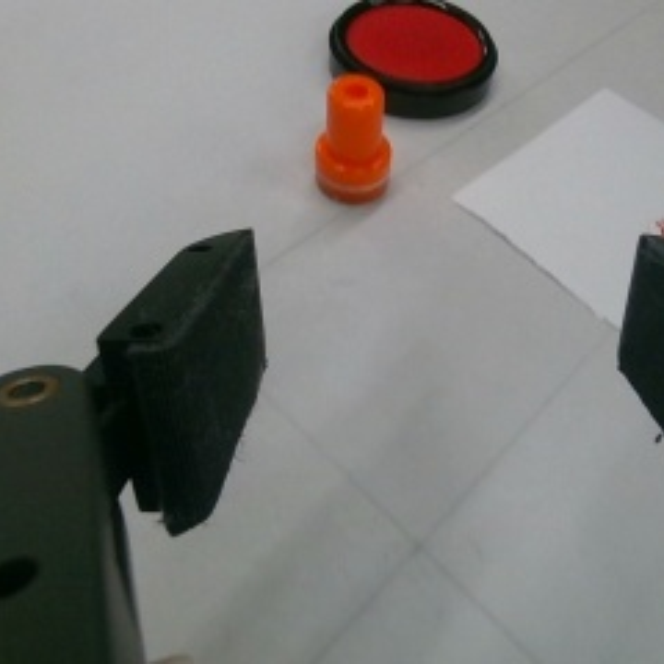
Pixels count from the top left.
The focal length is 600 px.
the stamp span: 4.1 cm
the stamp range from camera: 18.9 cm
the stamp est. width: 2.3 cm
